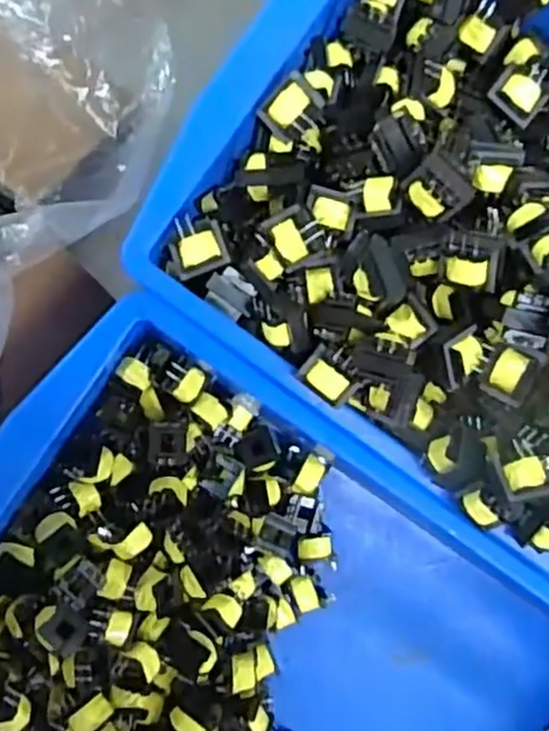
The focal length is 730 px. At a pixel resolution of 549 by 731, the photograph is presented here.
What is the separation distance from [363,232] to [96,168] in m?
0.12

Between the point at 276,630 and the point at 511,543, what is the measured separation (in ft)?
0.44

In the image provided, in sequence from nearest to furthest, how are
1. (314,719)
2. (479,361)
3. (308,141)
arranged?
(479,361)
(308,141)
(314,719)

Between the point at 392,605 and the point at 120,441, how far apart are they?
0.19 m

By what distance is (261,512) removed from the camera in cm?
37.3

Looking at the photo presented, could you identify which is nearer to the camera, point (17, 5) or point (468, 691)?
point (17, 5)

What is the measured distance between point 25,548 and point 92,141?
188mm

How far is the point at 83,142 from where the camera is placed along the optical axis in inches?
13.16

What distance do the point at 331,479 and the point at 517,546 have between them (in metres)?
0.11

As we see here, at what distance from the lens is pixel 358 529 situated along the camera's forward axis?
0.41 m

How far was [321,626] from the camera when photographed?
40.5 cm

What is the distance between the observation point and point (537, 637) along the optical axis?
0.42 meters

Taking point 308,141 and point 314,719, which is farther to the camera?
point 314,719

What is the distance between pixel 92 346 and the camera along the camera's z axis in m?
0.30

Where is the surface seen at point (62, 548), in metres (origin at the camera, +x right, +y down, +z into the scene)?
(-0.100, 0.086, 0.339)

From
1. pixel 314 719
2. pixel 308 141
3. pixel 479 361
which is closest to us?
pixel 479 361

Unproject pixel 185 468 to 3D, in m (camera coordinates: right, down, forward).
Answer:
(-0.044, 0.051, 0.359)

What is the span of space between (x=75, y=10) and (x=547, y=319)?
0.827 feet

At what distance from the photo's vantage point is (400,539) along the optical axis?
0.41 metres

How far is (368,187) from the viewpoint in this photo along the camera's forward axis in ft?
1.00

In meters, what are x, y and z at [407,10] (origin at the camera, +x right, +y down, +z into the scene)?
(0.061, -0.164, 0.344)

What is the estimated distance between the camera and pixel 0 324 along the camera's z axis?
30.5 cm

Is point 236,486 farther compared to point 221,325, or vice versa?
point 236,486
